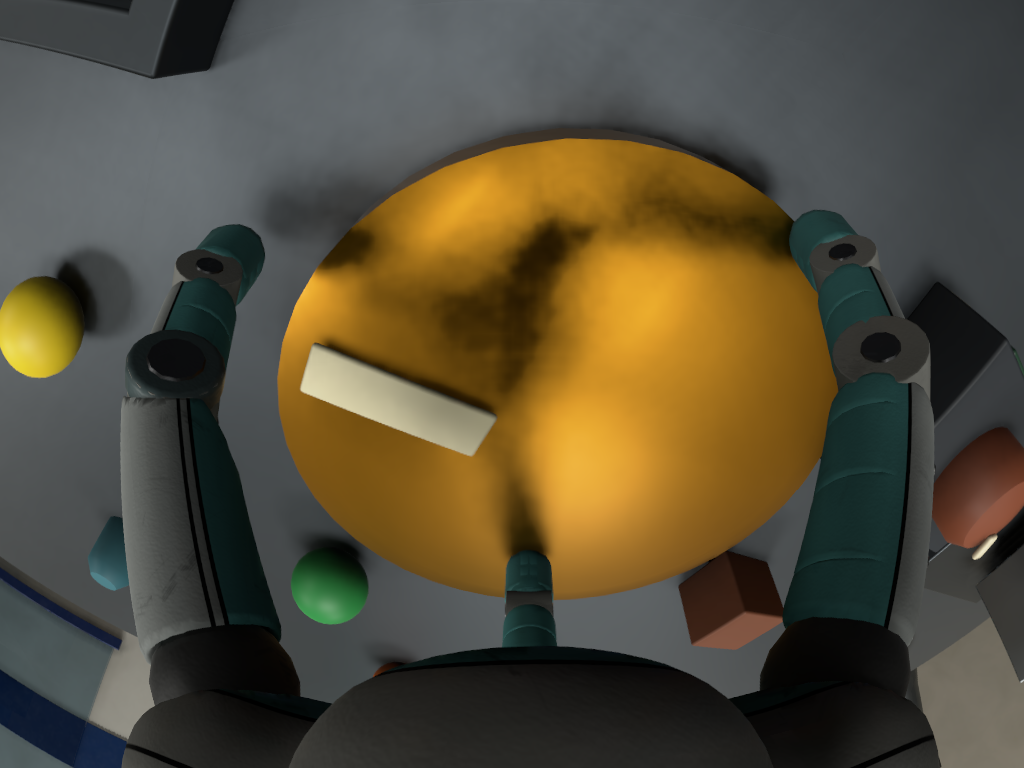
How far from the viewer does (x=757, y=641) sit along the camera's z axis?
0.408m

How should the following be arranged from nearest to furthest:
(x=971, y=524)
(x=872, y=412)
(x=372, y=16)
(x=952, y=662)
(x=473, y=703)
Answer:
(x=473, y=703) < (x=872, y=412) < (x=372, y=16) < (x=971, y=524) < (x=952, y=662)

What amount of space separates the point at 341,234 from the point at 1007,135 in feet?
1.018

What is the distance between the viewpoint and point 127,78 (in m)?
0.121

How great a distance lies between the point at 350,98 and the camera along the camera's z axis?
0.455 feet

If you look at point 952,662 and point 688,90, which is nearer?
point 688,90

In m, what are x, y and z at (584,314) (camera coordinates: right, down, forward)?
(0.022, -0.021, 0.149)

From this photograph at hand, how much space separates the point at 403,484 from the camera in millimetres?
195

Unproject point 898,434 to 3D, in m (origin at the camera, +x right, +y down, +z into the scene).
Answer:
(0.064, 0.008, 0.063)

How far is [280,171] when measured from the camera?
0.500 feet

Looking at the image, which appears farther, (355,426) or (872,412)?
(355,426)

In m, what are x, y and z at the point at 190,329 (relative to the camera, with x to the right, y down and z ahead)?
(-0.070, -0.012, 0.090)

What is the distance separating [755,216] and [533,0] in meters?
0.097

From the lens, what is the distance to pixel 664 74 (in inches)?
5.29

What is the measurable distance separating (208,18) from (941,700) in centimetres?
419.6

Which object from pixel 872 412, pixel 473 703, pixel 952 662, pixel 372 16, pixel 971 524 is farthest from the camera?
pixel 952 662

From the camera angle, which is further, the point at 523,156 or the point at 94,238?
the point at 94,238

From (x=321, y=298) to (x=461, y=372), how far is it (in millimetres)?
52

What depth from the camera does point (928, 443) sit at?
62 mm

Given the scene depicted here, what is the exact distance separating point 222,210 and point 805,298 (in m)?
0.217

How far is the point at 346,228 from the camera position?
0.549 ft

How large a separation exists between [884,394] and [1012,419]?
213mm

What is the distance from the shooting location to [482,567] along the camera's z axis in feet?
0.765
